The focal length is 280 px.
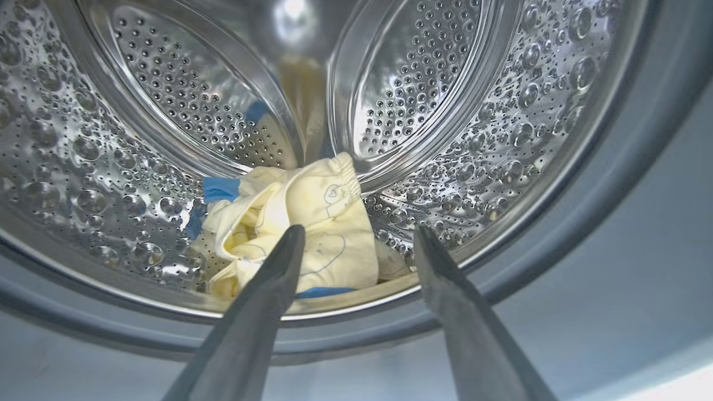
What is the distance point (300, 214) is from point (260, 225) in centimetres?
4.1

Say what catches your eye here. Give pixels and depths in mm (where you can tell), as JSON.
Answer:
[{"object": "grey door seal", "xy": [574, 204]}, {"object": "steel drum", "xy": [162, 106]}, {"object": "clothes", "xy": [312, 210], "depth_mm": 309}]

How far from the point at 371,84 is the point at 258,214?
205mm

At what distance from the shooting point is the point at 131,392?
0.142m

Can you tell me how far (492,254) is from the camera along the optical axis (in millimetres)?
174

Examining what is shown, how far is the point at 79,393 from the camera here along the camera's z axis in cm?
12.6

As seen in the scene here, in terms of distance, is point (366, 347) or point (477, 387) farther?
point (366, 347)

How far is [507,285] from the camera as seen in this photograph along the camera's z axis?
0.156m

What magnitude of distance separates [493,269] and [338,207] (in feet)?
0.617

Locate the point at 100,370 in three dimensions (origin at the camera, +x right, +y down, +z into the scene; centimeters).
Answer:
(-12.8, 8.5, 14.0)

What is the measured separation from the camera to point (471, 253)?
183mm

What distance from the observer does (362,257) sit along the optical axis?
285 millimetres

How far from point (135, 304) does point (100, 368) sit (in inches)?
1.47

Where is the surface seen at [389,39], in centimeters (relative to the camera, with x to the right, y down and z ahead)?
(4.0, -19.2, 33.0)

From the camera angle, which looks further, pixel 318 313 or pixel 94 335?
pixel 318 313

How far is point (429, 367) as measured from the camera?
174 mm

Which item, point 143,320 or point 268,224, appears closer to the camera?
point 143,320

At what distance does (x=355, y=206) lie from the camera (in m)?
0.336
